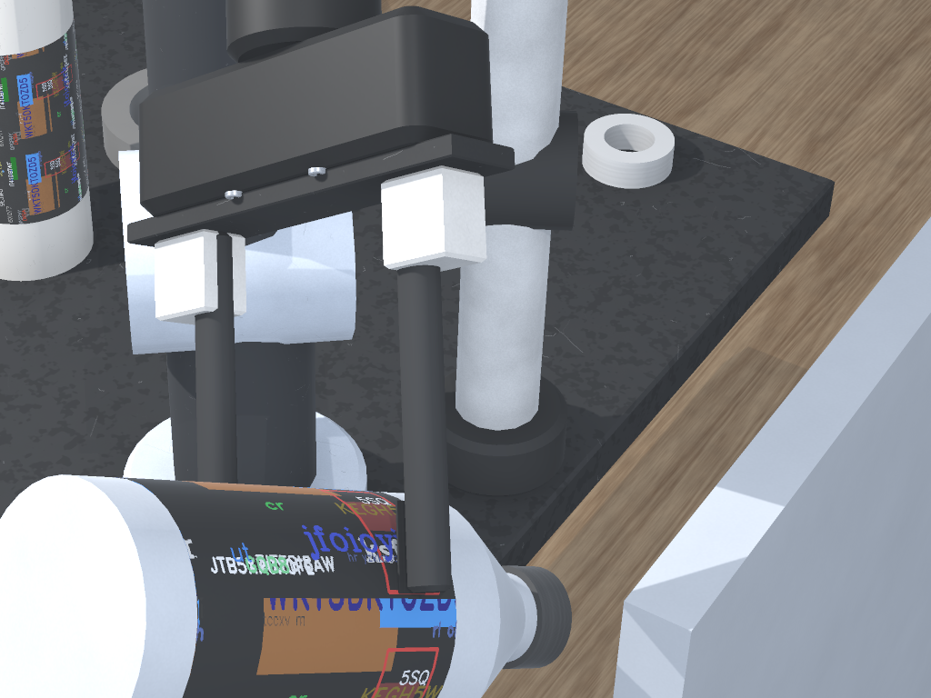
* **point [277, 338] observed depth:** 972 millimeters
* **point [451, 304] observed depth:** 1236 millimeters
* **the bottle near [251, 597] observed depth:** 513 millimeters
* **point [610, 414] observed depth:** 1164 millimeters
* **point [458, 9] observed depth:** 3199 millimeters
